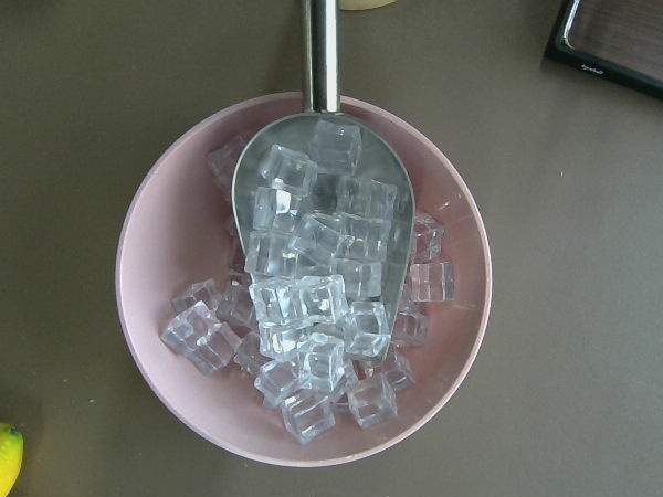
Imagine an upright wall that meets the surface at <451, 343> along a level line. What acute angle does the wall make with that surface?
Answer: 10 degrees.
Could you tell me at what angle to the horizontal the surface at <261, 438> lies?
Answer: 81 degrees.
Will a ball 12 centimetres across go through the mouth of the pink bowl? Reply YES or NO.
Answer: YES.
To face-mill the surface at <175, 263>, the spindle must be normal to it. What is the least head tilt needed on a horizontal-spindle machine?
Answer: 19 degrees.
